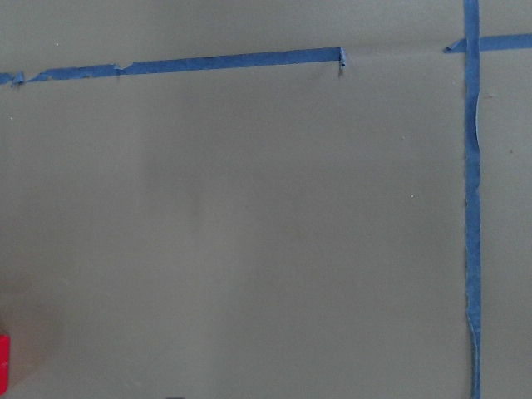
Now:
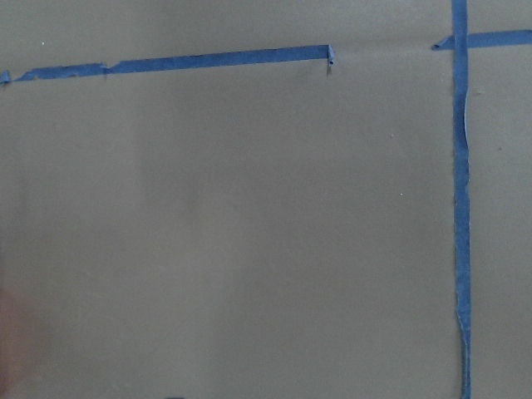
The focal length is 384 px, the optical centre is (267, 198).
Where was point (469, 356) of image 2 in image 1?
[479, 357]
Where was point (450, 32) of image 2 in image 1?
[463, 35]
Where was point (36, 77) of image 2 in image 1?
[49, 78]
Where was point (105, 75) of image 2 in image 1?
[118, 76]
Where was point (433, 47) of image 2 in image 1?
[445, 50]
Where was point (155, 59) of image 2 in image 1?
[167, 60]
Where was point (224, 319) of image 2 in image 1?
[234, 319]
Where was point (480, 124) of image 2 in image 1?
[492, 127]
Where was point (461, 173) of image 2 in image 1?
[472, 175]
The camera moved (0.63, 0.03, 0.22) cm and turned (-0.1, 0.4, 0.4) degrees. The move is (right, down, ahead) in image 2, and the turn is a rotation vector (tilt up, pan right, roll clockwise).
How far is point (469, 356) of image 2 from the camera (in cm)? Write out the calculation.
Same point in image 1: (479, 357)
Lens distortion: small
Corrected for the turn = (479, 357) rotated by (0.1, -0.4, -0.4) degrees = (476, 354)
Disparity in x = 476 - 469 = 7 px, too small to triangulate
Depth ≈ 27.0 cm
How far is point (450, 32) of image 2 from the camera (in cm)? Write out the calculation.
Same point in image 1: (463, 35)
Lens distortion: small
Corrected for the turn = (463, 35) rotated by (0.1, -0.4, -0.4) degrees = (459, 33)
Disparity in x = 459 - 450 = 9 px, too small to triangulate
Depth ≈ 27.3 cm
